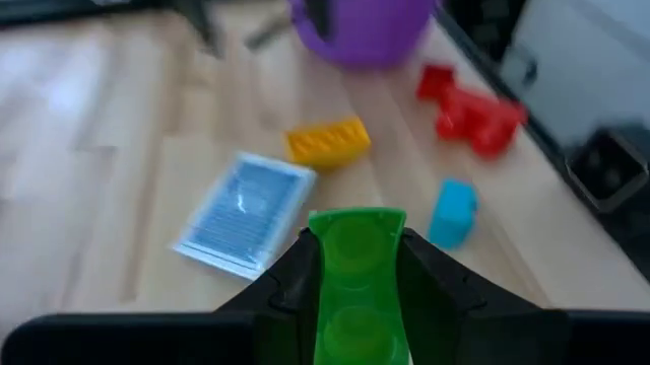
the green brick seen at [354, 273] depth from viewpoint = 99 mm
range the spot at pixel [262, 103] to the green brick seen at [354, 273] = 264 mm
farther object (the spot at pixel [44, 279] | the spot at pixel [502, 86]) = the spot at pixel [502, 86]
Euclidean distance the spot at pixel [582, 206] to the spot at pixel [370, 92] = 202 mm
